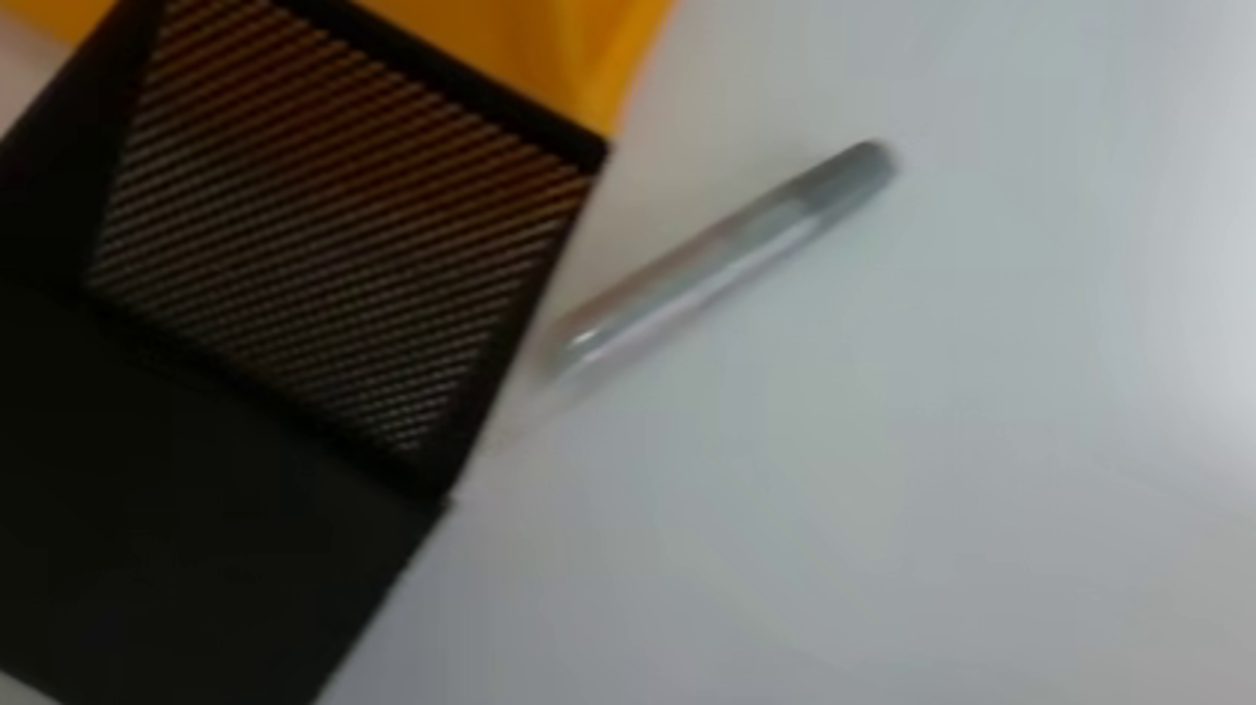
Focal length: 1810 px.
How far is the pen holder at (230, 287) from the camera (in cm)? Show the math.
Actual size ≈ 12.2 cm
Edge pixels: (17, 674), (381, 21)
Apparent size = √((381 - 17)² + (674 - 21)²) = 748 px
Depth = focal length · actual size / apparent size = 1810 · 12.2 / 748 = 29.5 cm
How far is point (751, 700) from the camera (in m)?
0.341
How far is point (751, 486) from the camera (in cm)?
37.0
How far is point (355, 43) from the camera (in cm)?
26.9
